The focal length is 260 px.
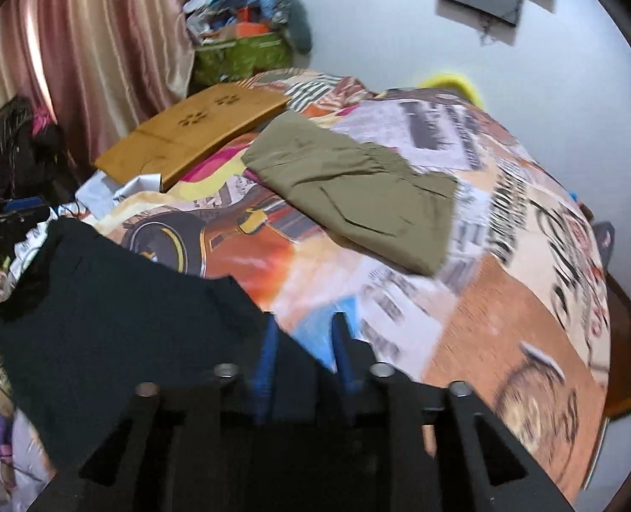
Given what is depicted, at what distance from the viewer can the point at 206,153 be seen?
0.505 meters

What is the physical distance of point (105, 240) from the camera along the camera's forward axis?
0.675ft

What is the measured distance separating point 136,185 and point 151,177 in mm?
32

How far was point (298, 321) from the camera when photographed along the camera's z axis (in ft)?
0.712

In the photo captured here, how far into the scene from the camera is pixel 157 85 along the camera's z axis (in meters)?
1.083

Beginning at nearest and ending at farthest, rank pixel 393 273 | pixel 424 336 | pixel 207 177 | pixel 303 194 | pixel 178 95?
1. pixel 424 336
2. pixel 393 273
3. pixel 303 194
4. pixel 207 177
5. pixel 178 95

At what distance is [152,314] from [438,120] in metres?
0.621

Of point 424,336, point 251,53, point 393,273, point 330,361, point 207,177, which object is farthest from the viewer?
point 251,53

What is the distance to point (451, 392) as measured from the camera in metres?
0.068

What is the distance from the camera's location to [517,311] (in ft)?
0.734

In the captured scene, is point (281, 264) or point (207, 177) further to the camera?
point (207, 177)

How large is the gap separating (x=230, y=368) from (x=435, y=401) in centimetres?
6.8

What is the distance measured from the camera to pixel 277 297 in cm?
25.1

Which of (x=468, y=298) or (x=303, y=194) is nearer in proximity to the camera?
(x=468, y=298)

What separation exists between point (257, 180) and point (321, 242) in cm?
13.7

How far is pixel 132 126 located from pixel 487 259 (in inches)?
65.99

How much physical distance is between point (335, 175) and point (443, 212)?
150mm

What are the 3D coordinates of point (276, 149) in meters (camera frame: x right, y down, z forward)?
(-0.057, -0.161, 0.368)

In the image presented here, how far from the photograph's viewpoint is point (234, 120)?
0.571 metres

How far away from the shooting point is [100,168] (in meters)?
0.478

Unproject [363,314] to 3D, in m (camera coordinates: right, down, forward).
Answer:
(0.041, 0.049, 0.214)

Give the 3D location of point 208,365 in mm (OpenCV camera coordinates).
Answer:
(-75, 78, 163)

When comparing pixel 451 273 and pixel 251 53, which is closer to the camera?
pixel 451 273
